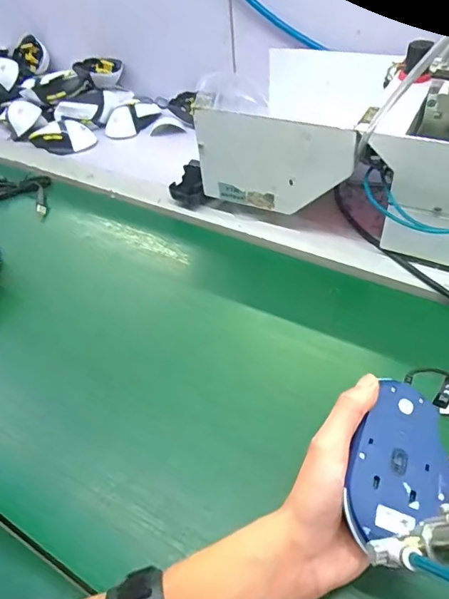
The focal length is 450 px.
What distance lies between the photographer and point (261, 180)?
22.26 inches

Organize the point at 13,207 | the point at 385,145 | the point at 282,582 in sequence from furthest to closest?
the point at 13,207
the point at 385,145
the point at 282,582

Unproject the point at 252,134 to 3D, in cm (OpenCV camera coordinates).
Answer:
(3.3, -19.1, 52.5)

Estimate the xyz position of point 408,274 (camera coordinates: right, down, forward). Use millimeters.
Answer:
(215, -29, 531)

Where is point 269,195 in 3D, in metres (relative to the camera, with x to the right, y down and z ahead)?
(0.057, -0.131, 0.574)

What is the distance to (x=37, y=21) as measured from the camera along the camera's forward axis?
932mm

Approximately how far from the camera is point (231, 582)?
278 mm

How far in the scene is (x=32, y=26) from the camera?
3.117ft

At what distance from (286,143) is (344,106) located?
0.695ft

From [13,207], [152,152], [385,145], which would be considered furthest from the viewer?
[152,152]

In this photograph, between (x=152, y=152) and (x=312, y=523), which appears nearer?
(x=312, y=523)

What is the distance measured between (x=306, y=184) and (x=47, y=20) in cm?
74.2

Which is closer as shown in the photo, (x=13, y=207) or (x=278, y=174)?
(x=278, y=174)

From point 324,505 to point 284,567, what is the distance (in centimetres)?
4.5

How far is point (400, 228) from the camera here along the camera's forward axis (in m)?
0.513

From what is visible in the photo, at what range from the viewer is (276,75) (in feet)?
2.242

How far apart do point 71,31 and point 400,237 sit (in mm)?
812

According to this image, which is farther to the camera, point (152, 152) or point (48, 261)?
point (152, 152)

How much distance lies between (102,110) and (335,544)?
0.807 meters

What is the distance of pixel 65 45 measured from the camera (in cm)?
94.3

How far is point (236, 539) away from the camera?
0.979ft

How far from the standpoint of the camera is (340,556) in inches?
11.38

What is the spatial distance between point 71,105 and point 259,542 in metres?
0.786
